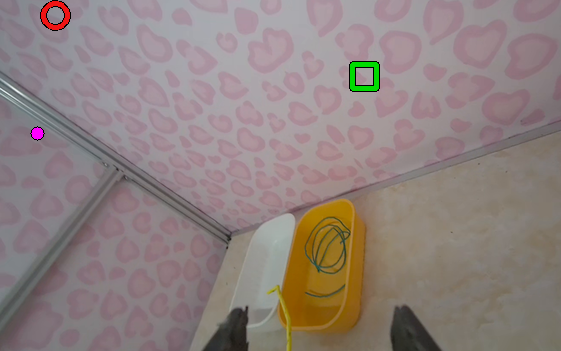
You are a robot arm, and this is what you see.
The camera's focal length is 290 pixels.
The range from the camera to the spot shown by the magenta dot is 31.6 in.
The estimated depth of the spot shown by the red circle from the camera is 23.9 in.
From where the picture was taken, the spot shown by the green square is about 19.7 in away.
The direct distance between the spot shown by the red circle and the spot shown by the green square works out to 24.0 in.
